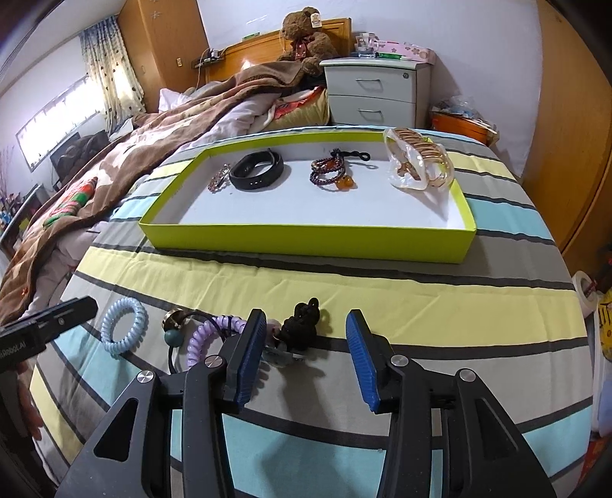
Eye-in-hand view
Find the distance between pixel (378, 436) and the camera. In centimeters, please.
About 8.8 centimeters.
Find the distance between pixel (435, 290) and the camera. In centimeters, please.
About 13.4 centimeters.
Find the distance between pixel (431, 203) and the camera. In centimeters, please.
About 18.4 centimeters.
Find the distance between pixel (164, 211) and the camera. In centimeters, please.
About 21.4 centimeters.
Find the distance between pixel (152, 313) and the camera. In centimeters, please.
About 15.6 centimeters.
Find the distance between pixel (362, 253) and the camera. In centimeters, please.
About 15.3 centimeters.
